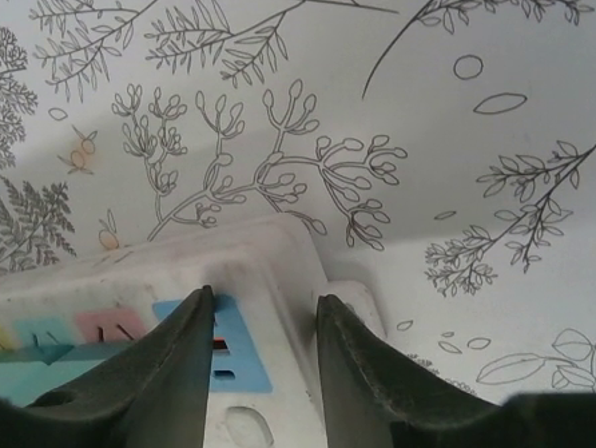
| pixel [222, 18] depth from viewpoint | 147 mm |
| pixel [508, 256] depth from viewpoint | 139 mm |
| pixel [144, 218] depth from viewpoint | 192 mm |
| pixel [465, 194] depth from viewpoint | 138 mm |
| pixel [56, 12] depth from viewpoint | 171 mm |
